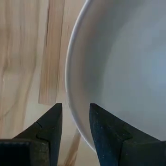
[request] In gripper terms, how much left/right and up/down until the tool tip points at the plate at pixel (137, 69), in cm? Positive means right and down.
[reply] (5.1, -2.5)
[request] What forward advance puts the fingertips level with the plate at pixel (137, 69), in cm?
[reply] 2.4
